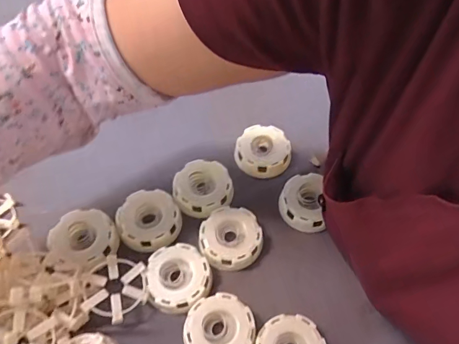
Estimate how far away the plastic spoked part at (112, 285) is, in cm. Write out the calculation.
Edge pixels: (114, 255), (114, 324)
Physical size ≈ 6.6 cm
Size in the image = 324 - 255 = 69 px
Focal length ≈ 410 px
Distance from the camera = focal length · physical size / size in the image = 410 · 6.6 / 69 = 39.2 cm
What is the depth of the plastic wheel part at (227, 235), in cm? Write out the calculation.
Edge pixels: (198, 238), (263, 238)
Physical size ≈ 7.0 cm
Size in the image = 263 - 198 = 65 px
Distance from the camera = focal length · physical size / size in the image = 410 · 7.0 / 65 = 44.2 cm
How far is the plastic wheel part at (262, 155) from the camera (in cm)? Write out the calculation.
Edge pixels: (234, 151), (291, 151)
Physical size ≈ 7.0 cm
Size in the image = 291 - 234 = 57 px
Distance from the camera = focal length · physical size / size in the image = 410 · 7.0 / 57 = 50.4 cm
